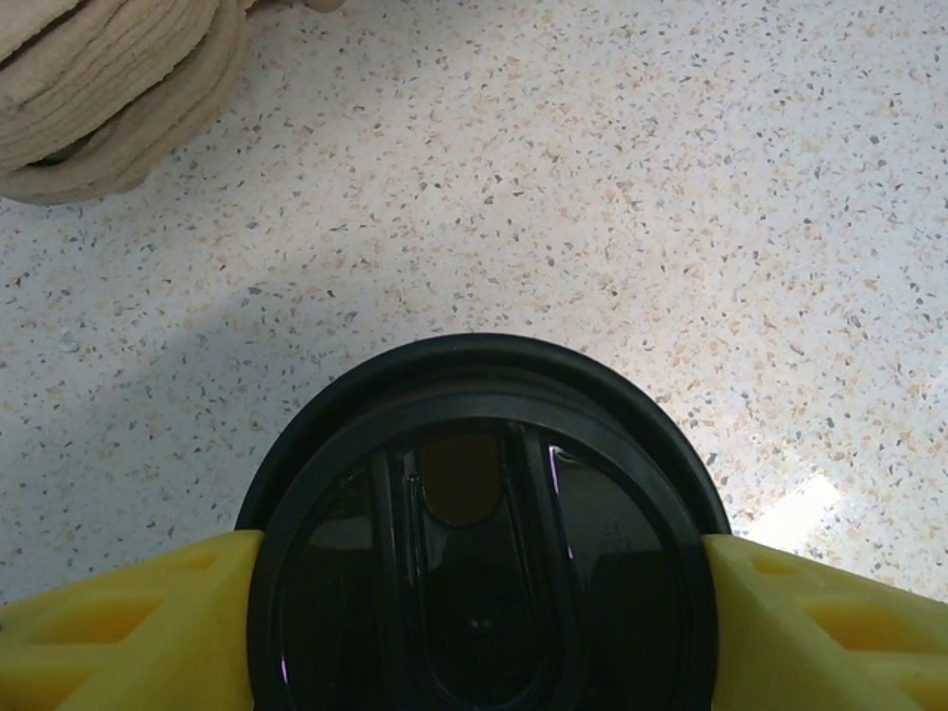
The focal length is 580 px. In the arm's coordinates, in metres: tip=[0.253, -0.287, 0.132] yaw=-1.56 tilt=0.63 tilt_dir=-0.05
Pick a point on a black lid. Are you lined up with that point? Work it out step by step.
Black lid: pixel (482, 544)
Where the gripper would land, going straight down: (481, 566)
Offset right in the image ~ 0.000 m
Offset up in the image ~ 0.005 m
Image right, in the arm's axes = (cos(yaw), sin(yaw)) = (cos(-1.56), sin(-1.56)) = (0.011, -1.000)
Image up, in the arm's axes = (-sin(yaw), cos(yaw)) = (1.000, 0.011)
Move = offset right * image right + offset up * image up = 0.000 * (0.011, -1.000) + 0.005 * (1.000, 0.011) = (0.005, 0.000) m
Goal = tip + move = (0.253, -0.287) + (0.005, 0.000) = (0.258, -0.287) m
Length of the move = sqrt(0.005**2 + 0.000**2) = 0.005 m
Lined up (within 0.02 m)? 0.005 < 0.02, so yes
